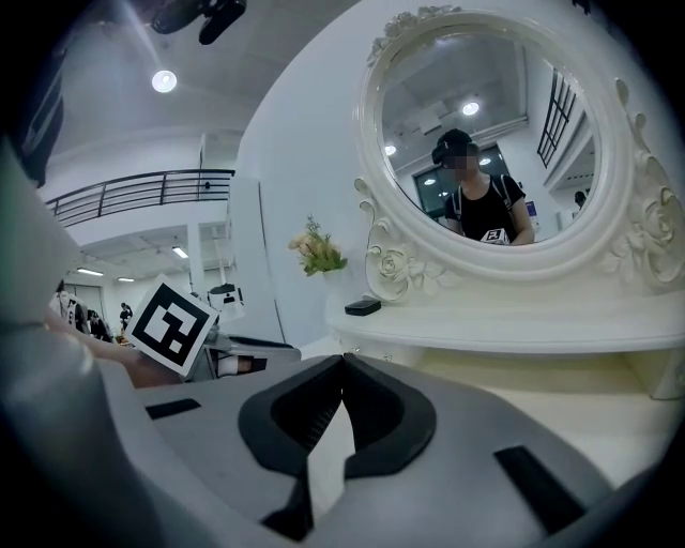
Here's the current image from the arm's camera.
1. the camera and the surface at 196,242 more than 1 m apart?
Yes.
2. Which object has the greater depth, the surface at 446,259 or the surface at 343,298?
surface at 343,298
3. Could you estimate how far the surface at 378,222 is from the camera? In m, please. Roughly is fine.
0.35
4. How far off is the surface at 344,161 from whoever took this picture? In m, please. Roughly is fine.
0.44
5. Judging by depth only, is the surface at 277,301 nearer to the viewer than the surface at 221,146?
Yes.
